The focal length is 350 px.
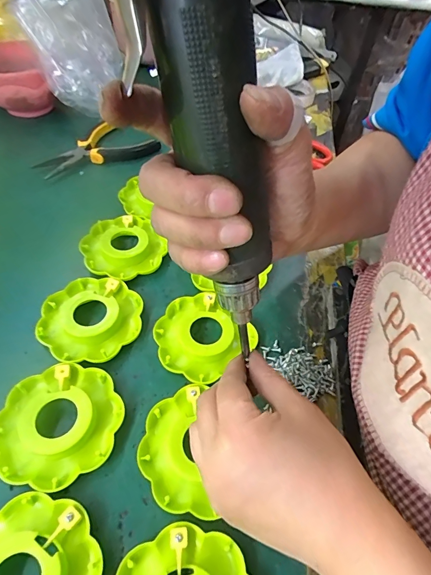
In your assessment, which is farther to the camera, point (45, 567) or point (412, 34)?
point (412, 34)

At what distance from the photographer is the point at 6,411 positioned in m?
0.251

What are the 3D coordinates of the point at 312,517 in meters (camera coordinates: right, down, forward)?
(0.045, 0.105, 0.158)

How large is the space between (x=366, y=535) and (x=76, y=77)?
1.770 feet

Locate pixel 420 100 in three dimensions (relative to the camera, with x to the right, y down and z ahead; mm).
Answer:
(150, -136, 250)

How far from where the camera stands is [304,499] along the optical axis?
159mm

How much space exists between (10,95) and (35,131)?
0.153 ft

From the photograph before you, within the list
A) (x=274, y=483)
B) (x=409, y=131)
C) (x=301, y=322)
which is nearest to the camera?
(x=274, y=483)

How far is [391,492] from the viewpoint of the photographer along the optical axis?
203 millimetres

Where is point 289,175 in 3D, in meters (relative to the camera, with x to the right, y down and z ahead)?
(0.037, -0.056, 0.173)

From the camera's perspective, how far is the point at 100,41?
46.9 cm

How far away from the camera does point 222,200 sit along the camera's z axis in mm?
147

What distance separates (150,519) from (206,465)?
0.287 ft

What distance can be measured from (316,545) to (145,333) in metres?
0.199

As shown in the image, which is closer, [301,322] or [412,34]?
[301,322]

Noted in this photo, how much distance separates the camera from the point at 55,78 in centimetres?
44.4

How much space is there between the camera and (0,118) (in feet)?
1.593

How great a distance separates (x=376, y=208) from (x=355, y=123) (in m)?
1.262

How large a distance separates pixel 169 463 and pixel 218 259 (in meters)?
0.164

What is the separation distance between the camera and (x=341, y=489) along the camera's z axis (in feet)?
0.524

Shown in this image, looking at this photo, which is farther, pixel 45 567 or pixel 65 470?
pixel 65 470

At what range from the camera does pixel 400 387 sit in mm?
185

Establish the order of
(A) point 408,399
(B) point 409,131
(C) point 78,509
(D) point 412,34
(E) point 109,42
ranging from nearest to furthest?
(A) point 408,399
(C) point 78,509
(B) point 409,131
(E) point 109,42
(D) point 412,34
